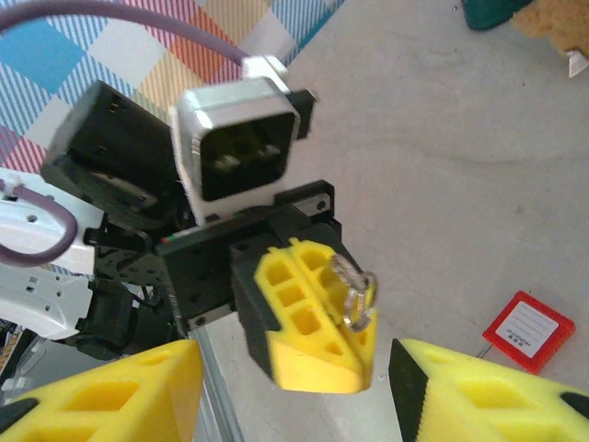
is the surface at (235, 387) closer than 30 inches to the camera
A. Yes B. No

A. Yes

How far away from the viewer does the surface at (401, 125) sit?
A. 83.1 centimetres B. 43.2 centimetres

B. 43.2 centimetres

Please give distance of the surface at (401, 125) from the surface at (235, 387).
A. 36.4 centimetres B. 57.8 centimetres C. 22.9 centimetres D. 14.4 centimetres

A. 36.4 centimetres

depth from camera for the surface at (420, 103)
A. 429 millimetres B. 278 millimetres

A. 429 millimetres

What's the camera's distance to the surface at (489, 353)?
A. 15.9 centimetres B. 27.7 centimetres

B. 27.7 centimetres

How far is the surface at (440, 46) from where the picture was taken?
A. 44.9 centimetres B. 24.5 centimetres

A. 44.9 centimetres

